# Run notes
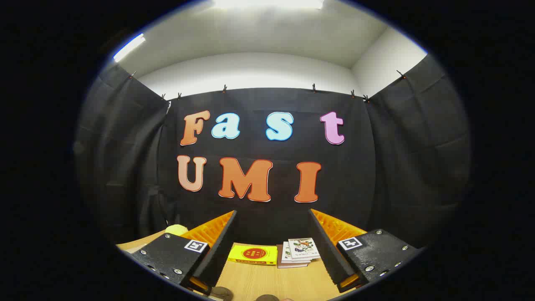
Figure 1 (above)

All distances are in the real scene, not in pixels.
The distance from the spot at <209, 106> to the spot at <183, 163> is 617 mm.
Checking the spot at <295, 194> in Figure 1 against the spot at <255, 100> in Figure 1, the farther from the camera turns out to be the spot at <255, 100> in Figure 1.
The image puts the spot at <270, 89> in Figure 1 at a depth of 1061 mm.
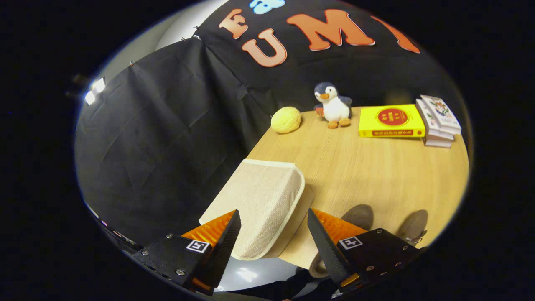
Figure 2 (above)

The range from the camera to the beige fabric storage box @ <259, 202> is 254 mm.
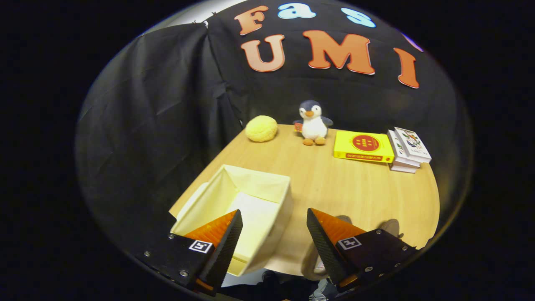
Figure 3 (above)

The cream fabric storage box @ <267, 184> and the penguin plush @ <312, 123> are 414 mm apart.
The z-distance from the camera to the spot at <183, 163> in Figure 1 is 966 mm.
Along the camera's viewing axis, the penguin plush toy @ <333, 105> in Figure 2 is 515 mm out.
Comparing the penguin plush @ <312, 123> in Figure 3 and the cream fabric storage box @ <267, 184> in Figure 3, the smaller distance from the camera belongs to the cream fabric storage box.
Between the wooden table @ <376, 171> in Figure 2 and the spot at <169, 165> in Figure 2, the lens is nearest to the wooden table @ <376, 171> in Figure 2.
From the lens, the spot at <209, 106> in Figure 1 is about 1072 mm away.
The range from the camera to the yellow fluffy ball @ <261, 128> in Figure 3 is 641 mm.
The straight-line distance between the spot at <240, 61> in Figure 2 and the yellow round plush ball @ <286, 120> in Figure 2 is 720 mm.
